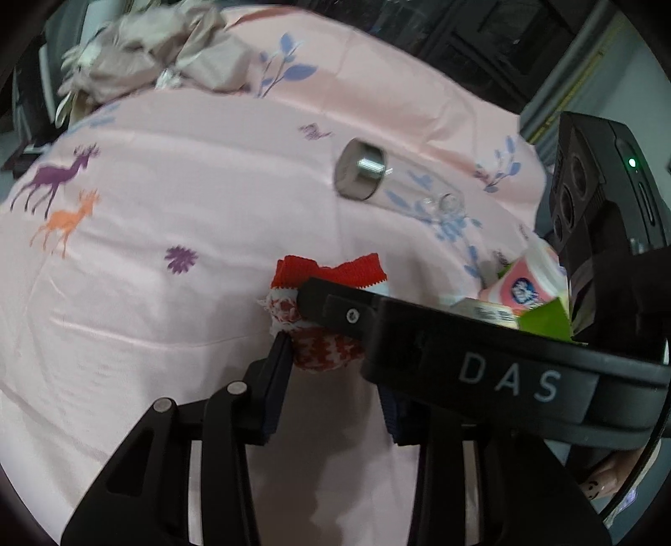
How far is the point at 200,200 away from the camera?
0.191 metres

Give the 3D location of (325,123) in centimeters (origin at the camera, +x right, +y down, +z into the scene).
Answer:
(-1.8, -25.9, 38.6)

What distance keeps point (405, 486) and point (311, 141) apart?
39.1 centimetres

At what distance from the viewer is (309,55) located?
358mm

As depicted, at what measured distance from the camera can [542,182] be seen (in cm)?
58.4

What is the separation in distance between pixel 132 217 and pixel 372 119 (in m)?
0.481

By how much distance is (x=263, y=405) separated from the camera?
69 millimetres

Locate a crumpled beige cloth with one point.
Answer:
(148,53)

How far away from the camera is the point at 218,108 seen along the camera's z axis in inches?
11.21

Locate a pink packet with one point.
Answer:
(525, 286)

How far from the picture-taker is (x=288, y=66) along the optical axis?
0.367m

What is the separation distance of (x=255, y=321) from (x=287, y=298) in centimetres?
5.7

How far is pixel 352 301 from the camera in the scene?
0.088m

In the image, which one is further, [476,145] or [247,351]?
[476,145]

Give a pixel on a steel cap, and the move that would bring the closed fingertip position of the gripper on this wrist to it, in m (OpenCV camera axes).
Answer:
(360, 175), offset (0.025, -0.133, 0.111)

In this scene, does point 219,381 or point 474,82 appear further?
point 474,82

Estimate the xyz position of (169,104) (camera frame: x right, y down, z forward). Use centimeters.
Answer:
(-23.8, -24.4, 24.9)

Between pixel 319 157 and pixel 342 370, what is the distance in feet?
0.836

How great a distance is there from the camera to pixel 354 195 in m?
0.264
